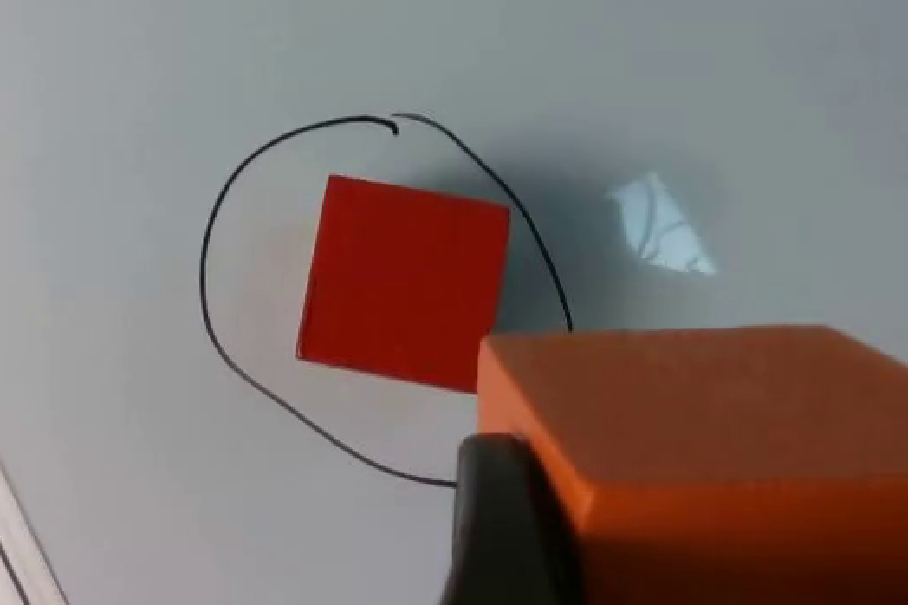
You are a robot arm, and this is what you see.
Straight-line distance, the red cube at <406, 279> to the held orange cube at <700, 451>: seventeen centimetres.
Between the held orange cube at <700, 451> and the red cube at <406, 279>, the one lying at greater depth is the red cube.
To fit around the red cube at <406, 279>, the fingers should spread five centimetres.
